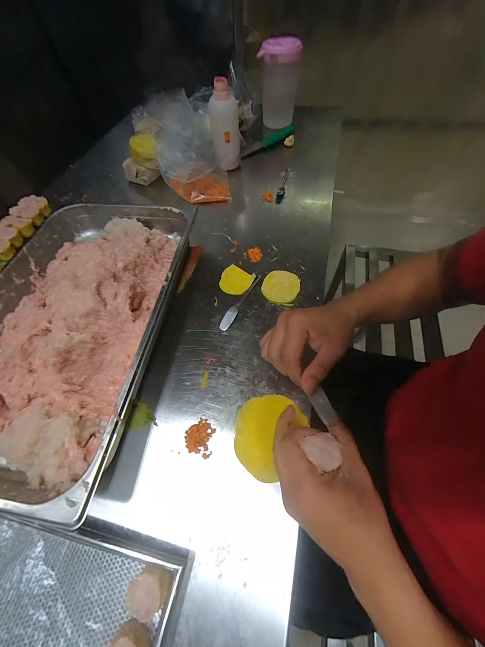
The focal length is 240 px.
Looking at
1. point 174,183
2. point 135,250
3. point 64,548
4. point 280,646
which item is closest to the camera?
point 280,646

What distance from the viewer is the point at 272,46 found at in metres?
0.63

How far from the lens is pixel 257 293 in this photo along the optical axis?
465 millimetres

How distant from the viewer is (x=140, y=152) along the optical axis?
1.988ft

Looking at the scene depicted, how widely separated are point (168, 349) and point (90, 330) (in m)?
0.12

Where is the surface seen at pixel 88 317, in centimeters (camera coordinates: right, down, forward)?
(-22.4, -0.8, 34.8)

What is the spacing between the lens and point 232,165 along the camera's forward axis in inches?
28.09

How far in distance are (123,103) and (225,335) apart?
0.90m

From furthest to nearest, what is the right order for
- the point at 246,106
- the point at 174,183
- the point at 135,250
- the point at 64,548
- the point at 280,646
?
the point at 246,106, the point at 174,183, the point at 135,250, the point at 64,548, the point at 280,646

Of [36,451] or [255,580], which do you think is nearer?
[255,580]

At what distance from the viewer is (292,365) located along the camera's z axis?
0.27m

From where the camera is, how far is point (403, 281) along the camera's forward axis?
1.105ft

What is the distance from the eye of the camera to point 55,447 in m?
0.31

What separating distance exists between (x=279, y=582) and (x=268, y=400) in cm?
19.5

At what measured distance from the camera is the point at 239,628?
0.824ft

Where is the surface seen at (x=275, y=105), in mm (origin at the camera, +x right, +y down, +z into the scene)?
(113, -740, 815)

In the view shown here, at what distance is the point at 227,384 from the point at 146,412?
127 millimetres

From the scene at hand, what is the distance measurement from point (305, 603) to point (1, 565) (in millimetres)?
391

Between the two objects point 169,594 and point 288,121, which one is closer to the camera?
point 169,594

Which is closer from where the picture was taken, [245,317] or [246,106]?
[245,317]

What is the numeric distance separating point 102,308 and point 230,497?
0.31 m

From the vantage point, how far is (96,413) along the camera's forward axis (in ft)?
1.12

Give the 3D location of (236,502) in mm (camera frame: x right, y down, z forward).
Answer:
(-7, 229, 307)
